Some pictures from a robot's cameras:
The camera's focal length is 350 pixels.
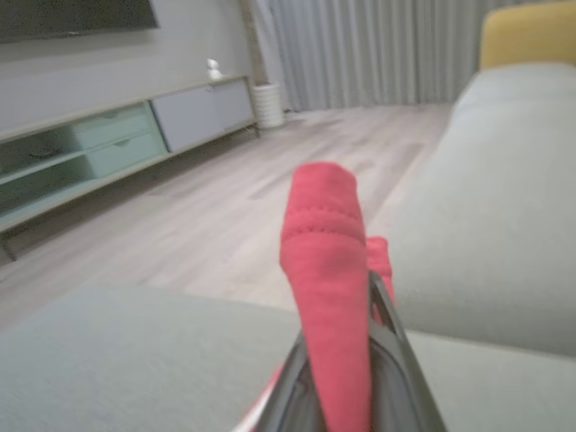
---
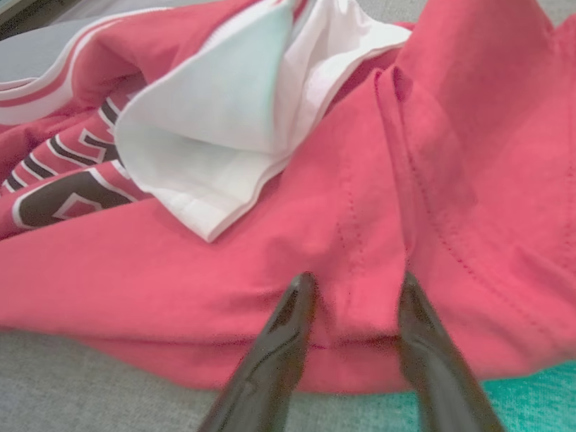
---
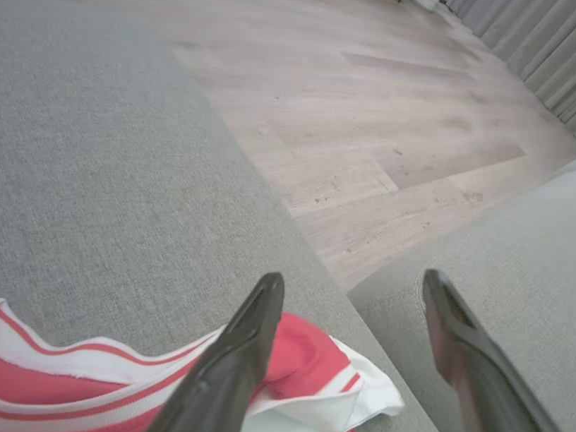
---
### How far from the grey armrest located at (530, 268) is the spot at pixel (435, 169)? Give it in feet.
2.9 ft.

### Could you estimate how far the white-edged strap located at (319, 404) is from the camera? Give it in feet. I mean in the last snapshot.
0.6 ft.

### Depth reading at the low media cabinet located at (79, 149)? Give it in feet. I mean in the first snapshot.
6.4 ft.

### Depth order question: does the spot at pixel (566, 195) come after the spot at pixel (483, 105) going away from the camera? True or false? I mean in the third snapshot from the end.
False.

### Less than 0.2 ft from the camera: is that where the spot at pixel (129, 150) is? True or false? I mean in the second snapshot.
False.

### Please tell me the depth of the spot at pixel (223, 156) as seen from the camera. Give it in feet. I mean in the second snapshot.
0.5 ft.

